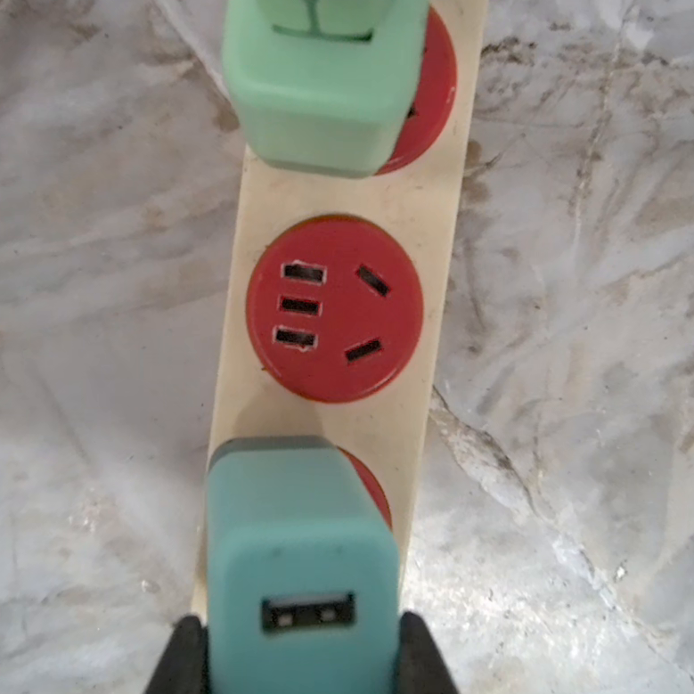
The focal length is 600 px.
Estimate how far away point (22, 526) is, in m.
0.151
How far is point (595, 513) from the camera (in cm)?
14.7
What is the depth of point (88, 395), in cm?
14.8
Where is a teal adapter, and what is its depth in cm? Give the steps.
Position in the image: (299, 536)
Endpoints: (208, 629), (397, 629)
Size in the image = 397 - 208 = 189 px
Real size ~ 2.4 cm
Depth = focal length * real size / size in the image = 600 * 2.4 / 189 = 7.6 cm
